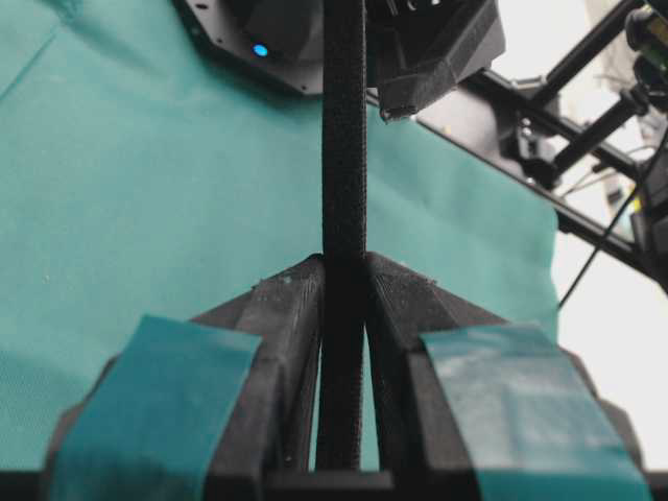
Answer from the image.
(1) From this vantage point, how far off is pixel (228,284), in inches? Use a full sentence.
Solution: From the viewpoint of this photo, pixel (228,284) is 18.1 inches away.
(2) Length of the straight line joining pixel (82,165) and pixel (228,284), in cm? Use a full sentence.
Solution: The real-world distance between pixel (82,165) and pixel (228,284) is approximately 12.8 centimeters.
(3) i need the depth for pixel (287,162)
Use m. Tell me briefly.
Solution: Pixel (287,162) is at a depth of 0.565 meters.
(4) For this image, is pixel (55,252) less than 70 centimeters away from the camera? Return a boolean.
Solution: True
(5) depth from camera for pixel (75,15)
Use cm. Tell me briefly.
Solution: Pixel (75,15) lies at roughly 51.8 centimeters from the camera.
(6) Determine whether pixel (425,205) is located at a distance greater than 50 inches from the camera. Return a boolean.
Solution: False
